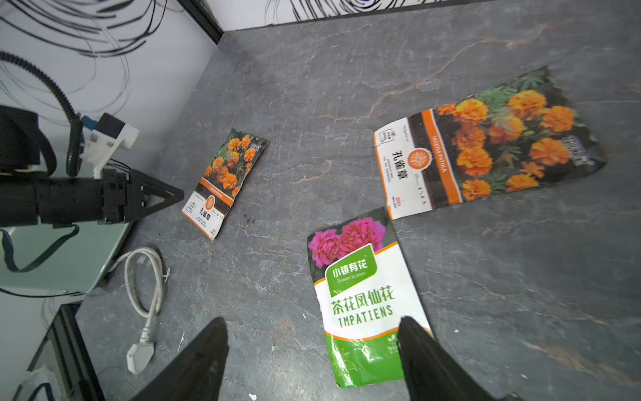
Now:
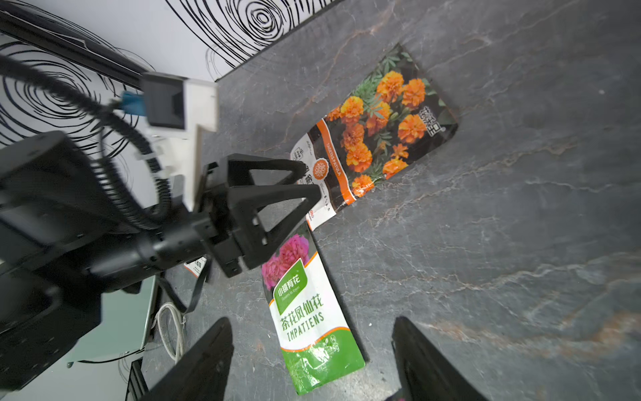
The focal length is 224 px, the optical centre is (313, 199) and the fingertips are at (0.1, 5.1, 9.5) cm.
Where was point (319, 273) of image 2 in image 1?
[393, 265]
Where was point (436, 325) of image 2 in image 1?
[544, 348]
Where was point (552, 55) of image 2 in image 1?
out of view
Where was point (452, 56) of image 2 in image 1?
[606, 99]
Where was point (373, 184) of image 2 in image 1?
[489, 193]
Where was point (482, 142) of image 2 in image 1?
[629, 188]
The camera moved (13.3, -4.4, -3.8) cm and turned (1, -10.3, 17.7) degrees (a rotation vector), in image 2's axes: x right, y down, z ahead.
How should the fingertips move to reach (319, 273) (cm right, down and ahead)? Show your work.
In image 1: (393, 265)
Lens distortion: small
Corrected for the turn = (393, 265) rotated by (-1, 10.3, -17.7) degrees = (461, 239)
Parallax in x = 461 − 319 = 142 px
Pixels from centre = 461 − 313 = 148 px
Depth = (focal length × move right − pixels from centre × move ahead) / parallax = (224 × 13.3 − 148 × (-3.8)) / 142 = (2979.2 − (-562.4)) / 142 = 3541.6 / 142 = 24.9 cm
Right of the camera ≈ 0.6 cm
Down from the camera ≈ 7.7 cm
Offset = (right, down, depth) − fingertips = (0.6, 7.7, 24.9) − (0.1, 5.1, 9.5) = (0.5, 2.6, 15.4) cm
Between the fingers? no
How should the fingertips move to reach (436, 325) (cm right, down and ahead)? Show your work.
In image 1: (544, 348)
Lens distortion: small
Corrected for the turn = (544, 348) rotated by (-1, 10.3, -17.7) degrees = (701, 289)
Parallax in x = 701 − 436 = 265 px
Pixels from centre = 701 − 313 = 388 px
Depth = (focal length × move right − pixels from centre × move ahead) / parallax = (224 × 13.3 − 388 × (-3.8)) / 265 = (2979.2 − (-1474.4)) / 265 = 4453.6 / 265 = 16.8 cm
Right of the camera ≈ 9.2 cm
Down from the camera ≈ 8.8 cm
Offset = (right, down, depth) − fingertips = (9.2, 8.8, 16.8) − (0.1, 5.1, 9.5) = (9.1, 3.7, 7.3) cm
Between the fingers? no
